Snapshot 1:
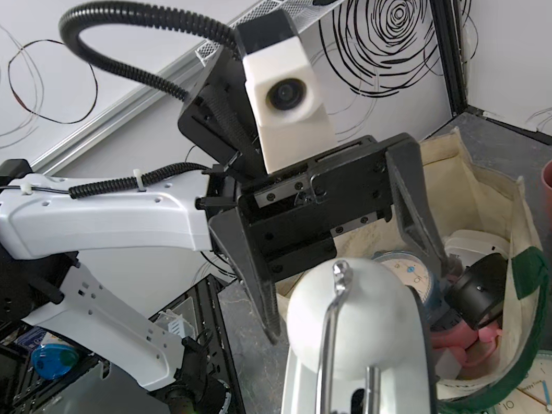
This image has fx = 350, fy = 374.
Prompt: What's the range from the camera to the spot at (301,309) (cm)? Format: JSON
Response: {"estimate_cm": 12.4}

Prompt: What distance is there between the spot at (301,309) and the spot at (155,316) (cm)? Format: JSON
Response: {"estimate_cm": 82.9}

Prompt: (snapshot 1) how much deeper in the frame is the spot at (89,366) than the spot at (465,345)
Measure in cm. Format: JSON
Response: {"estimate_cm": 45.2}

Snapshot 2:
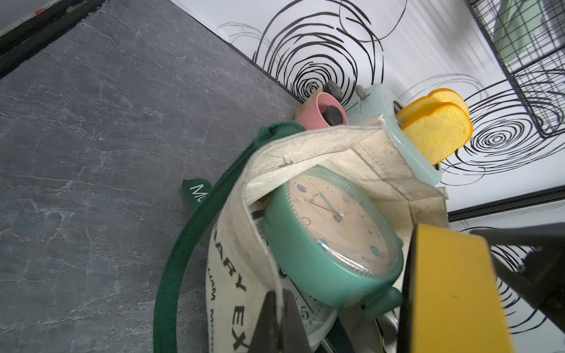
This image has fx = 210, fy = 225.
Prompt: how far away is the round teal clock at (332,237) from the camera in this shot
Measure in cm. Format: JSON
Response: {"estimate_cm": 15.1}

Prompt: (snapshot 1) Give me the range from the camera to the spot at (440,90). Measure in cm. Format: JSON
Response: {"estimate_cm": 82.5}

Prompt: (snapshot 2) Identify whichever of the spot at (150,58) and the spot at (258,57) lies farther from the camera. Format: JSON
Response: {"estimate": "spot at (258,57)"}

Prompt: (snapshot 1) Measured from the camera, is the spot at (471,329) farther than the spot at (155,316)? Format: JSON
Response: {"estimate": false}

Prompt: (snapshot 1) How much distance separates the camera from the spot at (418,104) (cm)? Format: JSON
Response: {"estimate_cm": 82.6}

